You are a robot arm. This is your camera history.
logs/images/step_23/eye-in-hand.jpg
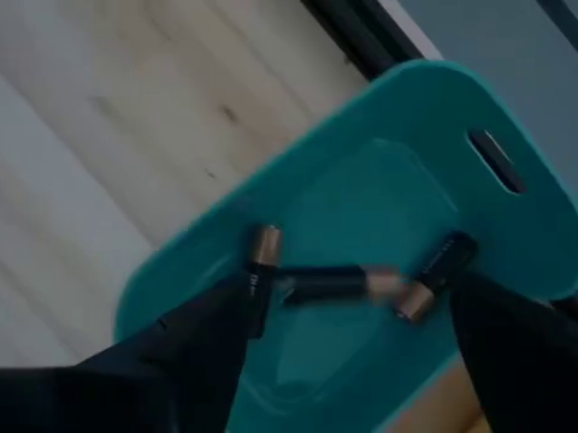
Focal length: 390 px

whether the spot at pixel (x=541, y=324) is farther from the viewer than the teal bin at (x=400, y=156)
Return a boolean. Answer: false
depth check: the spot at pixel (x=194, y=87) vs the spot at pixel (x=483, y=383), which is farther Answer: spot at pixel (x=194, y=87)
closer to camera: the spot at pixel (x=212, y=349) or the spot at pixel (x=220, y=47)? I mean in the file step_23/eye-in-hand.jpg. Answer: spot at pixel (x=212, y=349)
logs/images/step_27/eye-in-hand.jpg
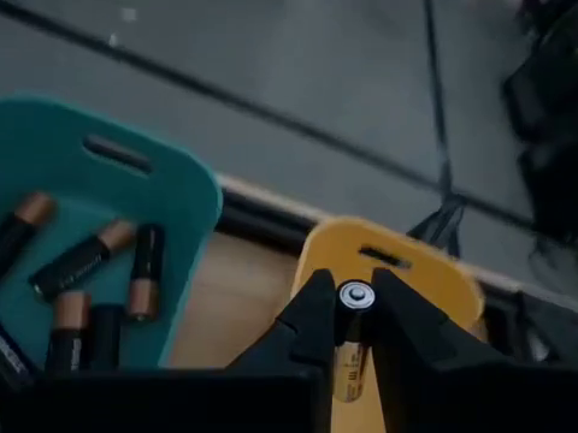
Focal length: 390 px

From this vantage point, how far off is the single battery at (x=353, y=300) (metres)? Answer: 0.091
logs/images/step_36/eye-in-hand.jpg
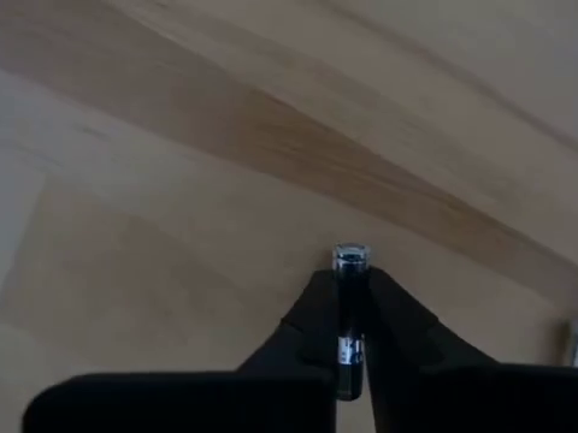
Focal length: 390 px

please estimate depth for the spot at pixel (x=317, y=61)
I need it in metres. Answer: 0.092
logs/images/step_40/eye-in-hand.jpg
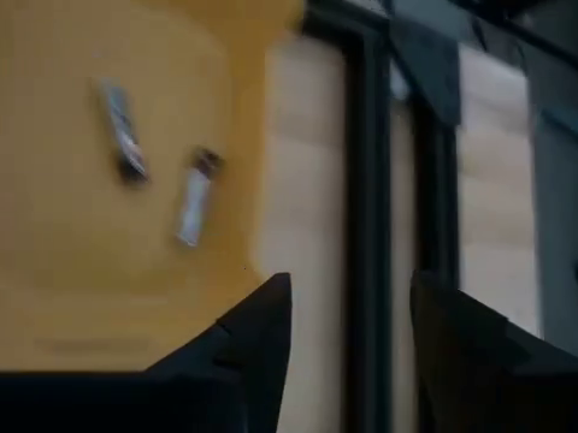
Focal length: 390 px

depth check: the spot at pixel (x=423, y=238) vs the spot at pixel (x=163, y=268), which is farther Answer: spot at pixel (x=423, y=238)
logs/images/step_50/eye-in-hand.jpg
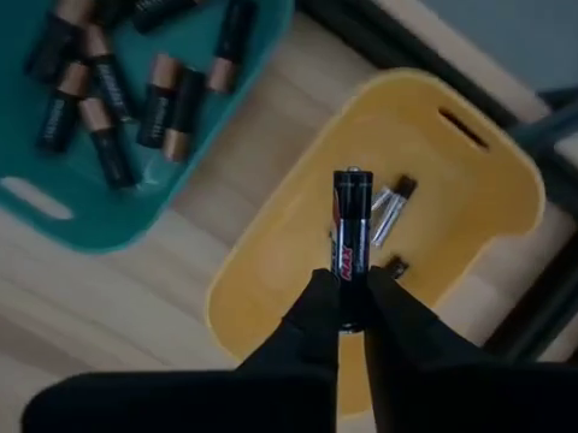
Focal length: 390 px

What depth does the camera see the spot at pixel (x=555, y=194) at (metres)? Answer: 0.214
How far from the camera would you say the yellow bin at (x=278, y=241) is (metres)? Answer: 0.233
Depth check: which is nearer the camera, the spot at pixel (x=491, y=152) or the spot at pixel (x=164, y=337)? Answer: spot at pixel (x=491, y=152)
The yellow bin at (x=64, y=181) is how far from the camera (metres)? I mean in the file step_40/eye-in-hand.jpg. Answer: 0.161
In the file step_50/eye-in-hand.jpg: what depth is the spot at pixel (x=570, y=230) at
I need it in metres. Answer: 0.231
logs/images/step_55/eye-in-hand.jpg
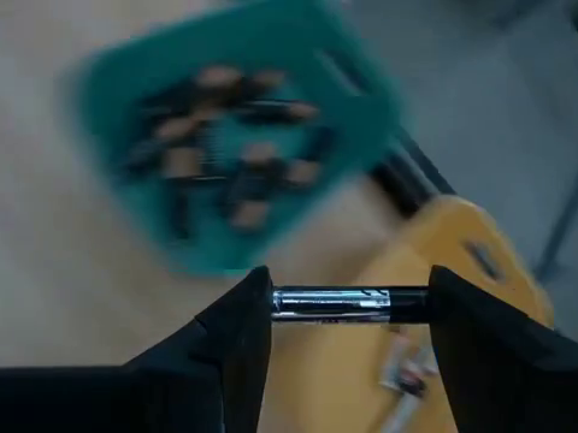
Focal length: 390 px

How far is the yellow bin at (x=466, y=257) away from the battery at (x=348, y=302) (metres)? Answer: 0.175
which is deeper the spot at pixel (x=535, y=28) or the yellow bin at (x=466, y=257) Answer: spot at pixel (x=535, y=28)
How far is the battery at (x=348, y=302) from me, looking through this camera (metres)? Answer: 0.096
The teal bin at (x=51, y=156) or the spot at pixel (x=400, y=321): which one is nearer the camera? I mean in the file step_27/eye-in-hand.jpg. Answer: spot at pixel (x=400, y=321)
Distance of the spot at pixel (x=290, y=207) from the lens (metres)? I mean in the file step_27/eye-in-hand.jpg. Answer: 0.239
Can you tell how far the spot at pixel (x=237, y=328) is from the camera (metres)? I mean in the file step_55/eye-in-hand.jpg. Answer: 0.071
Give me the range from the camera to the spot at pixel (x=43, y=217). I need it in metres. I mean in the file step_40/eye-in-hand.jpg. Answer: 0.156
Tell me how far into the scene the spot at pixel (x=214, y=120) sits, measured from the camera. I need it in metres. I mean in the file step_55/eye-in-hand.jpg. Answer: 0.222
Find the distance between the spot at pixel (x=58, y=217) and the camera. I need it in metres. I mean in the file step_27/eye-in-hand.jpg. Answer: 0.200
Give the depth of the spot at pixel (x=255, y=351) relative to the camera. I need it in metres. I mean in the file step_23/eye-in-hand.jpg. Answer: 0.178
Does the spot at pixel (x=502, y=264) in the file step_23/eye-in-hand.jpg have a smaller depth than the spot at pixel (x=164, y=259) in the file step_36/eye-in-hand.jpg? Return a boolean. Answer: false
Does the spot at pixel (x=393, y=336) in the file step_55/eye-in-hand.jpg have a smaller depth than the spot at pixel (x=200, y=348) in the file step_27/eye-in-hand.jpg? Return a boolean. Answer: false
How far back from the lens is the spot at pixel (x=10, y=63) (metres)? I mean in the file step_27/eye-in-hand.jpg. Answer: 1.221
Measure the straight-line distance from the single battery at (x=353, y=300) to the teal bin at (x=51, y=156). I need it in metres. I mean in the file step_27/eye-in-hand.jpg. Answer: 0.162
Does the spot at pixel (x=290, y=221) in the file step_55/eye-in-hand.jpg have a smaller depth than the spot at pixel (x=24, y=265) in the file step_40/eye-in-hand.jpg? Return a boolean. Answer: false
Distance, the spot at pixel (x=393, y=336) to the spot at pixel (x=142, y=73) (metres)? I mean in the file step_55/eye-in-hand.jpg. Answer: 0.200
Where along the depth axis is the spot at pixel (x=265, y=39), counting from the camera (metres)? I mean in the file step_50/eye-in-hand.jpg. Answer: 0.189
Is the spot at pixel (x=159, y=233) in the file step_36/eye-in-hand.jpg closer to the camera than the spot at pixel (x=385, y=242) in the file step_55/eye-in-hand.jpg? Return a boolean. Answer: true
